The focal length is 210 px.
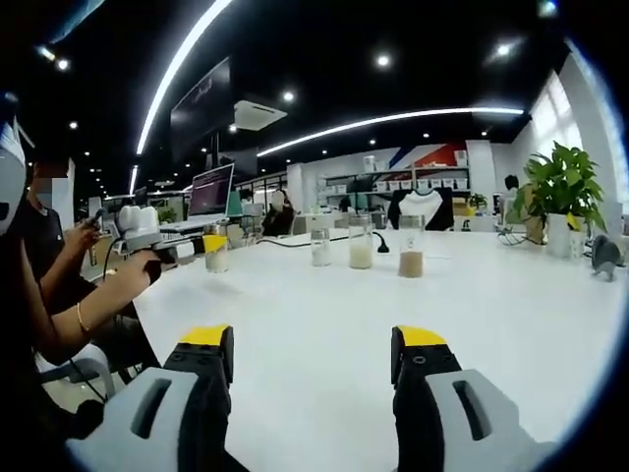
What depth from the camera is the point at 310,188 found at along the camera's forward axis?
6.159 meters

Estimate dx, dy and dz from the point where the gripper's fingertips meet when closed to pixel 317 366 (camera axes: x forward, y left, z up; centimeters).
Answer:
(3.8, 0.6, -6.5)

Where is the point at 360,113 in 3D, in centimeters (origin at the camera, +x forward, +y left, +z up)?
(369.3, -99.6, 254.2)

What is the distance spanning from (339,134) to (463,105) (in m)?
3.163

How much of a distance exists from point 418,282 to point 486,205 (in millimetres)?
3085

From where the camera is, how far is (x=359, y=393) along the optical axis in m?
0.126

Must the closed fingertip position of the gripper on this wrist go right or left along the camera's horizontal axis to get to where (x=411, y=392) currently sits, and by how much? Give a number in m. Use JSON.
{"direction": "right", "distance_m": 0.027}

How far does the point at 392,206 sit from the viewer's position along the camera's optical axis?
131.8 cm

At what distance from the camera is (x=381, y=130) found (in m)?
4.461

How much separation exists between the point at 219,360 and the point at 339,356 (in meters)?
0.140

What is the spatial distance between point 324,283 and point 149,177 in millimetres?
7212

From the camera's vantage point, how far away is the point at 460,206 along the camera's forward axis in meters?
2.291

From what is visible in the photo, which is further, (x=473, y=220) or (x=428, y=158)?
(x=428, y=158)

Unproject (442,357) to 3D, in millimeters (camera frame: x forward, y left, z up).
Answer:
(66, -57, -53)

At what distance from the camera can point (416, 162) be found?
4.626m

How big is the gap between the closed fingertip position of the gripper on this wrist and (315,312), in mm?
157

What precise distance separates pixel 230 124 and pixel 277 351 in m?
0.795

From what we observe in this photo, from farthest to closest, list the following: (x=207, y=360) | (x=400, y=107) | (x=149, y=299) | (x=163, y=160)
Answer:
(x=163, y=160) > (x=400, y=107) > (x=149, y=299) > (x=207, y=360)

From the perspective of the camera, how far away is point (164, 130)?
2936 mm

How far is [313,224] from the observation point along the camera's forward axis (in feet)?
12.573

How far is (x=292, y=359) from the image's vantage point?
177 mm

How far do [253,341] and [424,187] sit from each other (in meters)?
5.142

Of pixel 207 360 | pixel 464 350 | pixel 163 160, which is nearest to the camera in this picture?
pixel 207 360

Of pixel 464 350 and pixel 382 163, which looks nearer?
pixel 464 350

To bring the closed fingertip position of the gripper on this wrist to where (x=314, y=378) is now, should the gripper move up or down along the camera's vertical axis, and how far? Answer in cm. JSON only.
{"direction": "down", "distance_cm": 6.8}

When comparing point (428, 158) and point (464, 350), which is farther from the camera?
point (428, 158)

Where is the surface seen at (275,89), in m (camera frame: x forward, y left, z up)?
(2.689, 0.582, 2.336)
